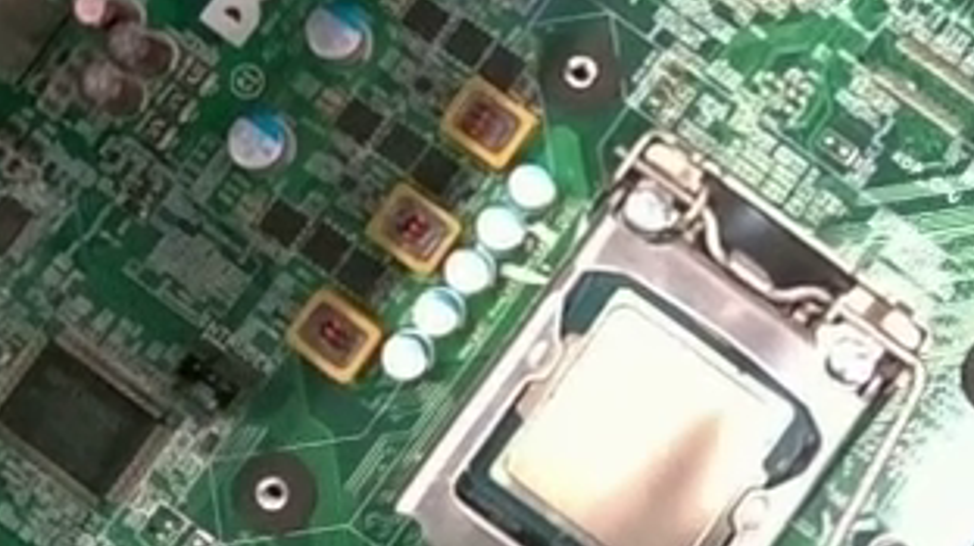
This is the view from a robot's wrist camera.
Q1. Would you mind estimating how wide the chip @ (70, 416) is?
A1. 22 millimeters

